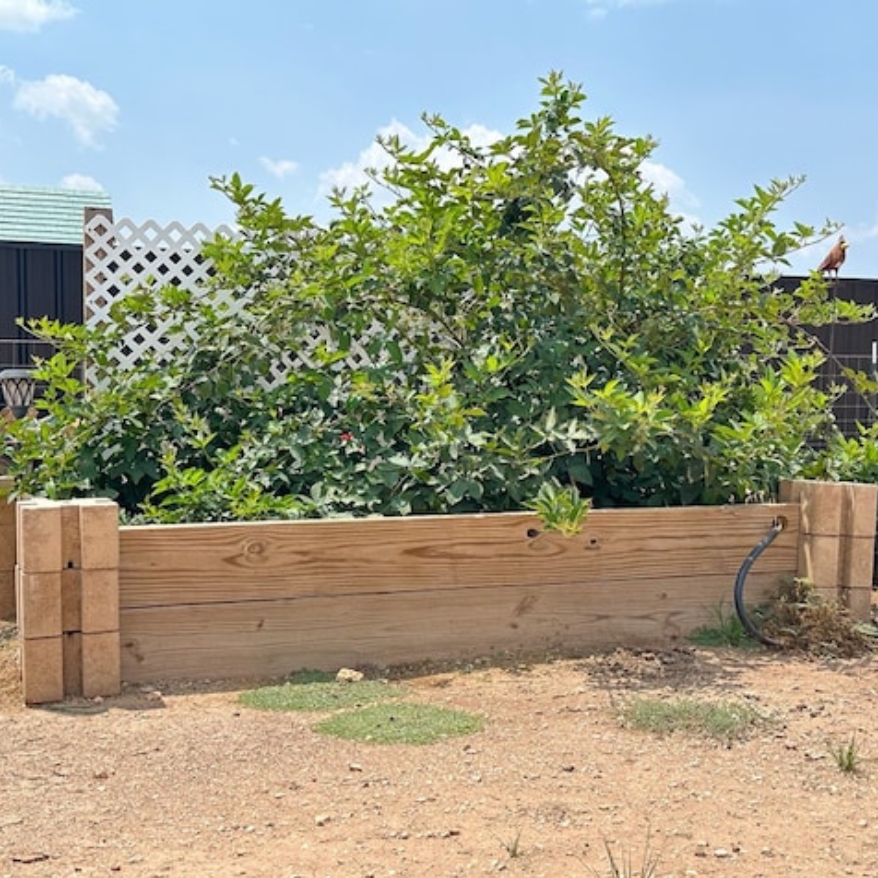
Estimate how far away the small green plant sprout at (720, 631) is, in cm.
414.5
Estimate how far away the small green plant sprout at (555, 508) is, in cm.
363.7
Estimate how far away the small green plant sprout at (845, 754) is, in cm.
287.7
